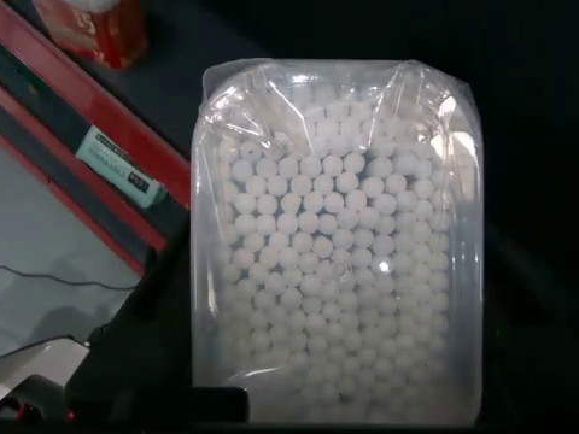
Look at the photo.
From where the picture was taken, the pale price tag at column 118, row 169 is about 0.743 meters away.
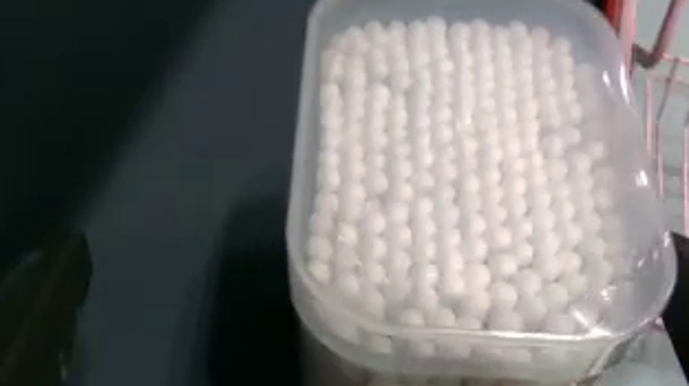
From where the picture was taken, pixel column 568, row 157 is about 0.123 meters away.
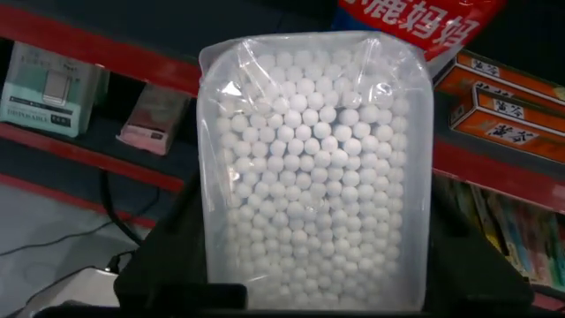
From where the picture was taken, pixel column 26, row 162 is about 1.066 meters away.
